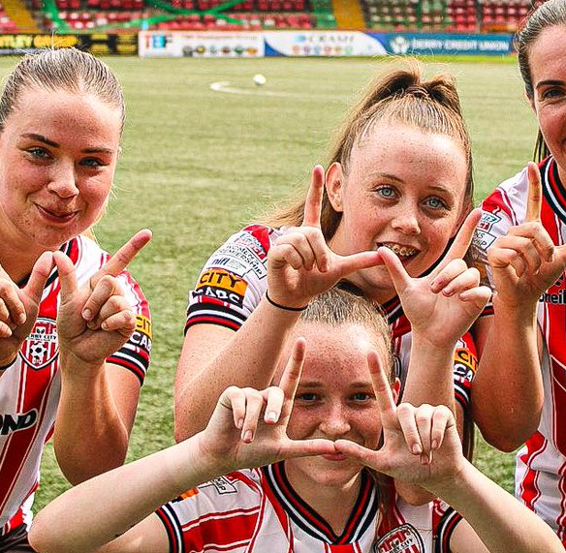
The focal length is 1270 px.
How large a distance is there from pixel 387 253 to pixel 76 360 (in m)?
0.63

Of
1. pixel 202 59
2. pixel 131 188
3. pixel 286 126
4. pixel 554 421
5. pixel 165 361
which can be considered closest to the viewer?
pixel 554 421

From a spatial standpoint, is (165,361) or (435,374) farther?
(165,361)

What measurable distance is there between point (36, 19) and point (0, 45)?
7.68 meters

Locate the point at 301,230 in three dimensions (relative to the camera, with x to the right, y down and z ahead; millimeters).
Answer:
(34, -85, 2306)

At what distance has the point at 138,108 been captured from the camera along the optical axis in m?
20.7

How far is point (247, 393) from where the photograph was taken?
206 centimetres

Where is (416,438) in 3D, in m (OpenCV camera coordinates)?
(0.21, 0.26, 2.04)

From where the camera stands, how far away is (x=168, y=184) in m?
11.8

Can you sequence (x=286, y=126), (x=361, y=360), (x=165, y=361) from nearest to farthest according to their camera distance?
(x=361, y=360), (x=165, y=361), (x=286, y=126)

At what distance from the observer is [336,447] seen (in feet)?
6.98

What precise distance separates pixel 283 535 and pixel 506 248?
0.68m

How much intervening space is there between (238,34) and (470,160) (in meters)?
43.4

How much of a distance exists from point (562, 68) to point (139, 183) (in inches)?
370

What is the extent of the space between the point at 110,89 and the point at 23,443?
0.80 meters

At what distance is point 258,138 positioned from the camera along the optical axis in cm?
1614

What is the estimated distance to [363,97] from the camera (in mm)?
2848

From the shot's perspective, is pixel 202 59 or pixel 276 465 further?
pixel 202 59

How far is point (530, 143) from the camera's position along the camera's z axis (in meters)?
15.7

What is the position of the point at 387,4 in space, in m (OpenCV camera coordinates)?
(4.48, -11.69, 54.02)

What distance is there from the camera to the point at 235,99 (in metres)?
23.3

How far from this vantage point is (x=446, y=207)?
257cm

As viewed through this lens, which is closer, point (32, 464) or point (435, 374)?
point (435, 374)
